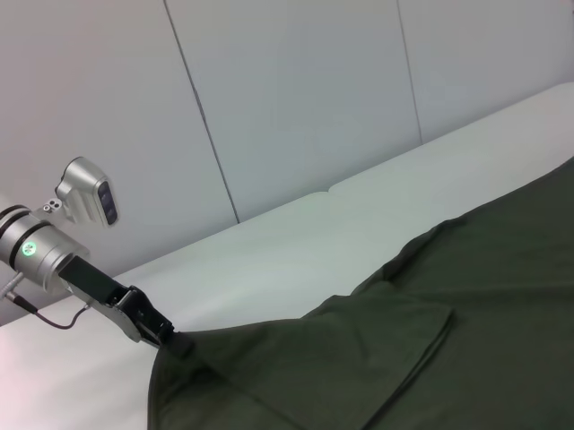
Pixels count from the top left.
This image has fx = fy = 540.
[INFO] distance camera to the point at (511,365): 43.1cm
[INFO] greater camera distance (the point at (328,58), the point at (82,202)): the point at (328,58)
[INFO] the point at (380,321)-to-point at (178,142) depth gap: 31.1cm
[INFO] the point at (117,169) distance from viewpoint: 81.2cm
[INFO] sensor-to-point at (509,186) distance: 74.3cm
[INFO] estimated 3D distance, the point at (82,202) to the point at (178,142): 31.4cm
